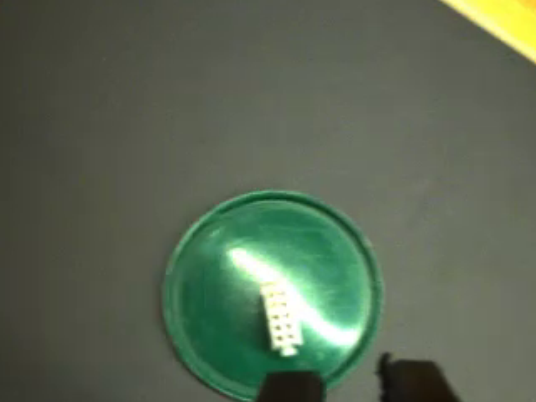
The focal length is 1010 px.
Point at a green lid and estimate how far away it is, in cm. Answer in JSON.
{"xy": [317, 250], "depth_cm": 37.1}
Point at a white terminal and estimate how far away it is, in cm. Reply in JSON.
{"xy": [277, 319], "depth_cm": 36.3}
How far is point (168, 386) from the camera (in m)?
0.358
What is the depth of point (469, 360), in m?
0.379
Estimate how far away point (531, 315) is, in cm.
38.1
